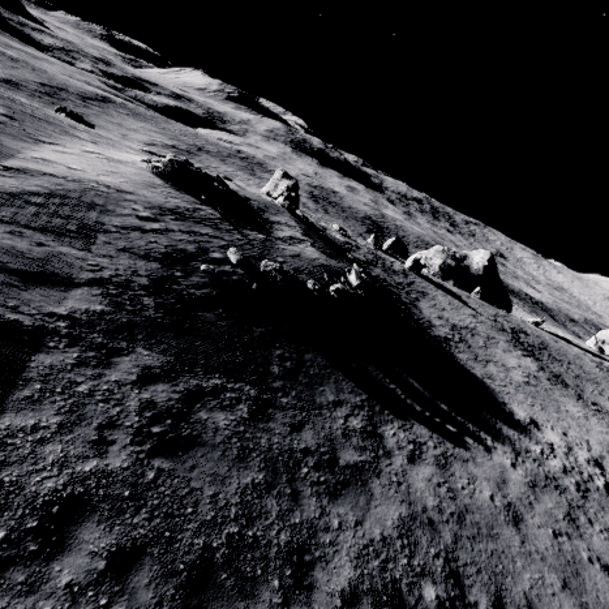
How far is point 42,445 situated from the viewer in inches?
261

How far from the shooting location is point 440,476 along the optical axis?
42.9ft

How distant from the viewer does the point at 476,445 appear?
53.0ft

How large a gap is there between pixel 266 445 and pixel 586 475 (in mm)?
15976

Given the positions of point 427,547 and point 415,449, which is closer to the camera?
point 427,547

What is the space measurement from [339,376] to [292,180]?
5034cm

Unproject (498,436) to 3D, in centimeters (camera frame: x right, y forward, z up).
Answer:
(802, 1786, -539)

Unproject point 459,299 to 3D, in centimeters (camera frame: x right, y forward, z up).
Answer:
(1445, 3937, 61)

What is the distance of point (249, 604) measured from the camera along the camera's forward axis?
21.7ft

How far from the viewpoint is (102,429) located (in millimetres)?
7557

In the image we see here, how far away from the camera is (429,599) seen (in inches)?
349

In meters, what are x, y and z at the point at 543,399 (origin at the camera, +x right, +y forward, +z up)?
(13.96, 25.22, -5.49)

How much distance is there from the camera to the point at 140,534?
252 inches

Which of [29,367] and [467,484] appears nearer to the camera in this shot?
[29,367]

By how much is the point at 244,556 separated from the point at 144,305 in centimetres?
711

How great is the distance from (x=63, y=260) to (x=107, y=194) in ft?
18.3

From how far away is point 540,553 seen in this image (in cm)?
1221

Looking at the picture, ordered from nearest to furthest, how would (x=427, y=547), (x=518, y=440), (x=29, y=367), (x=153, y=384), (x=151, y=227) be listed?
(x=29, y=367) → (x=153, y=384) → (x=427, y=547) → (x=151, y=227) → (x=518, y=440)

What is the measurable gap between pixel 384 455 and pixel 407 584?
387cm

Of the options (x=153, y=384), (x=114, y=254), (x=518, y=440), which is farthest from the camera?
(x=518, y=440)

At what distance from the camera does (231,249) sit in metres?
16.7

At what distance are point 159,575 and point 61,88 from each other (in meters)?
79.2

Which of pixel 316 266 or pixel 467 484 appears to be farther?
pixel 316 266
